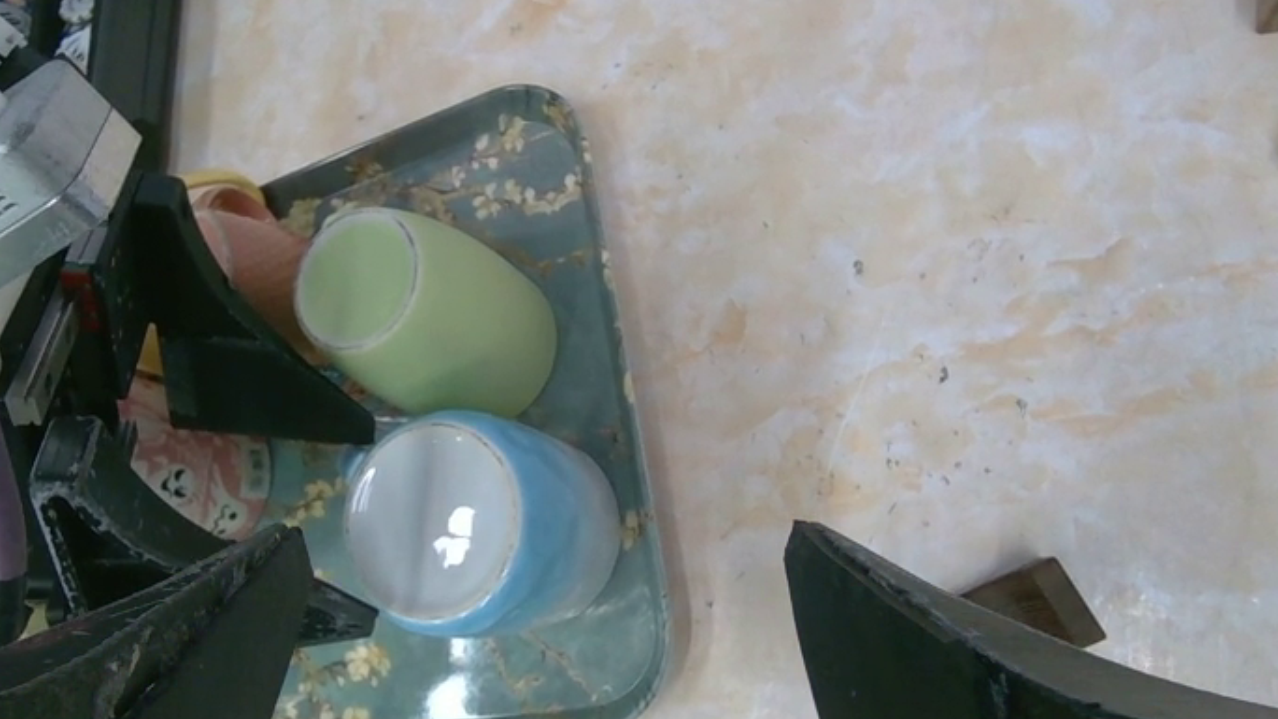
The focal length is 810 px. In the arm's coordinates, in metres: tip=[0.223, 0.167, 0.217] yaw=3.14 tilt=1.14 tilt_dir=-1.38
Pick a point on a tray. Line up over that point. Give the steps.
Tray: at (398, 693)
Going straight down, the gripper lands at: (749, 583)
Offset right in the picture ≈ -0.167 m
Offset up in the picture ≈ -0.048 m
Picture right, in the arm's axes = (cos(yaw), sin(yaw)) = (cos(3.14), sin(3.14)) = (-1.000, 0.002)
Picture up, in the arm's axes = (-sin(yaw), cos(yaw)) = (-0.002, -1.000)
Move = offset right × picture right + offset up × picture up = -0.167 × (-1.000, 0.002) + (-0.048) × (-0.002, -1.000) = (0.167, 0.048) m
New position = tip + move = (0.223, 0.167) + (0.167, 0.048) = (0.390, 0.215) m
Length of the move = √(0.167² + 0.048²) = 0.174 m
Lined up to begin with (within 0.02 m)? 0.174 ≥ 0.02, so no
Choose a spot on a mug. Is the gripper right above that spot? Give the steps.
Mug: at (481, 505)
Going straight down, the gripper lands at: (749, 583)
Offset right in the picture ≈ -0.073 m
Offset up in the picture ≈ 0.025 m
Picture right, in the arm's axes = (cos(yaw), sin(yaw)) = (cos(3.14), sin(3.14)) = (-1.000, 0.002)
Picture up, in the arm's axes = (-sin(yaw), cos(yaw)) = (-0.002, -1.000)
Move = offset right × picture right + offset up × picture up = -0.073 × (-1.000, 0.002) + 0.025 × (-0.002, -1.000) = (0.073, -0.025) m
New position = tip + move = (0.223, 0.167) + (0.073, -0.025) = (0.296, 0.142) m
Length of the move = √(0.073² + (-0.025)²) = 0.077 m
Lined up (within 0.02 m)? 0.077 ≥ 0.02, so no
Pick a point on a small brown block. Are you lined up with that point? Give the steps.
Small brown block: at (1030, 594)
Going straight down, the gripper lands at: (749, 583)
Offset right in the picture ≈ 0.099 m
Offset up in the picture ≈ -0.007 m
Picture right, in the arm's axes = (cos(yaw), sin(yaw)) = (cos(3.14), sin(3.14)) = (-1.000, 0.002)
Picture up, in the arm's axes = (-sin(yaw), cos(yaw)) = (-0.002, -1.000)
Move = offset right × picture right + offset up × picture up = 0.099 × (-1.000, 0.002) + (-0.007) × (-0.002, -1.000) = (-0.099, 0.007) m
New position = tip + move = (0.223, 0.167) + (-0.099, 0.007) = (0.124, 0.174) m
Length of the move = √((-0.099)² + 0.007²) = 0.099 m
Lined up (within 0.02 m)? 0.099 ≥ 0.02, so no
